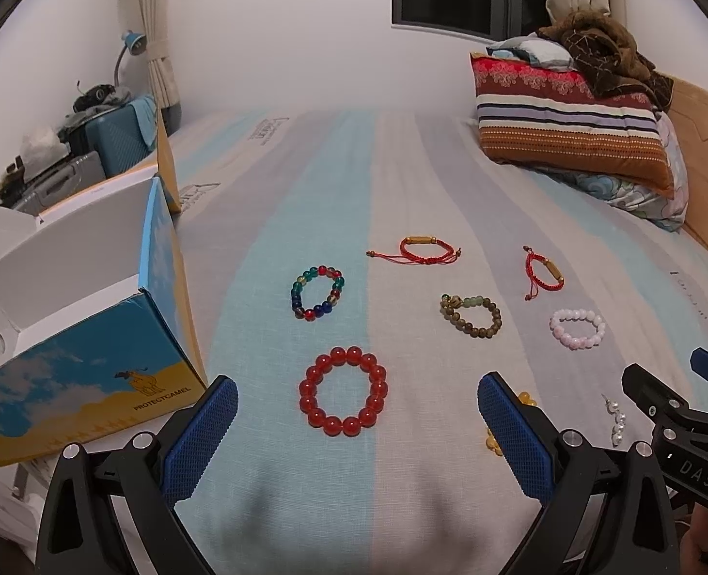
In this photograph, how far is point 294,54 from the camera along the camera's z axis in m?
0.93

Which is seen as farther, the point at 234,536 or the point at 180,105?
the point at 180,105

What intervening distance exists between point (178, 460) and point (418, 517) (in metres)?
0.16

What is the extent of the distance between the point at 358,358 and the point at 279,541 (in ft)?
0.52

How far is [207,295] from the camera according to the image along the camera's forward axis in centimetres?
29.7

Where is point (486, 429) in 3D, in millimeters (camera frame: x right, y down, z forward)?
(101, 107, 192)

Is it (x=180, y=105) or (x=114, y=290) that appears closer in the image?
(x=114, y=290)

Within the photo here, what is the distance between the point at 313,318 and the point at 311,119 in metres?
0.97

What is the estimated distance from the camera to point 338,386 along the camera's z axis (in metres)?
0.22

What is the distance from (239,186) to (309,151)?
0.26 m

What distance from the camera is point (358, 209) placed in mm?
450

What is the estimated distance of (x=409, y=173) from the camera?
615 mm

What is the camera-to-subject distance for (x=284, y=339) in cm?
25.6

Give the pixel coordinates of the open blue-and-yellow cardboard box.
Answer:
(88, 367)

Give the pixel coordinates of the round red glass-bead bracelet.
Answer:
(343, 391)

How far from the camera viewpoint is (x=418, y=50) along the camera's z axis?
89.4cm

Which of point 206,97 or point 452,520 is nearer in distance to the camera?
point 452,520

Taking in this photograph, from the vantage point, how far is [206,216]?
446 mm

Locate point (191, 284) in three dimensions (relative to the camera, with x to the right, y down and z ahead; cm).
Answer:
(-19.0, -0.5, 31.2)
